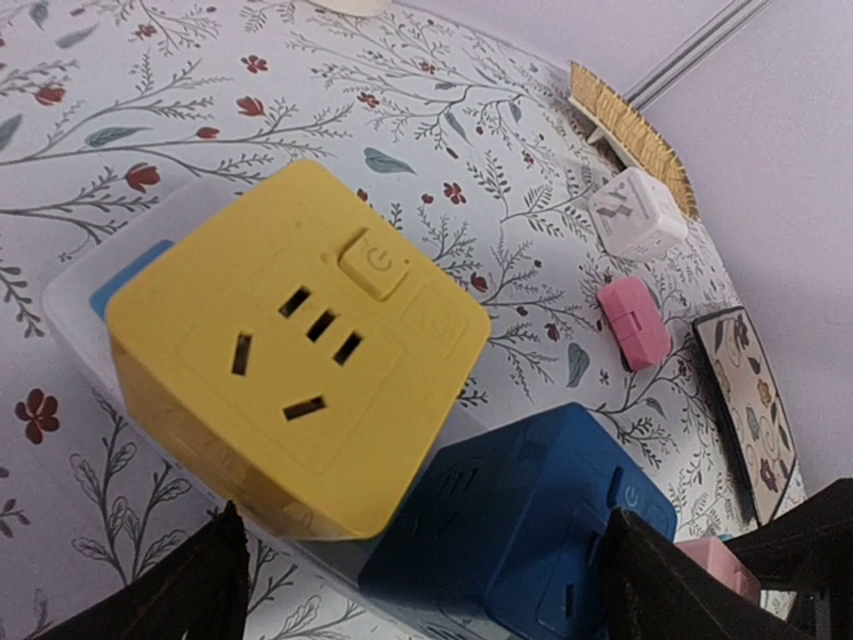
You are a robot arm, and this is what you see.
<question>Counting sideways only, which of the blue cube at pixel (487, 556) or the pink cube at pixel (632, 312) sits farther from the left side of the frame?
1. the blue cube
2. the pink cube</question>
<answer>2.</answer>
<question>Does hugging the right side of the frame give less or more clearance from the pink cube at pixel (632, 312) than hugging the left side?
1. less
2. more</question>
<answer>1.</answer>
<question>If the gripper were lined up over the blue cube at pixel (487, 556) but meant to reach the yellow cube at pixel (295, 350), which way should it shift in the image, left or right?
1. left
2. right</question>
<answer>1.</answer>
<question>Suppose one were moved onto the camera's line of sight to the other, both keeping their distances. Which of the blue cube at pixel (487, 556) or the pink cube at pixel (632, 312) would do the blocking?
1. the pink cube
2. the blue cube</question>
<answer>2.</answer>
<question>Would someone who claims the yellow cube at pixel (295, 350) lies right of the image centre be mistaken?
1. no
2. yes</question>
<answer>2.</answer>
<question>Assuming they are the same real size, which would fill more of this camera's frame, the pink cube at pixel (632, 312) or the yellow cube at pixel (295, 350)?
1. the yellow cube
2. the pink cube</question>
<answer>1.</answer>
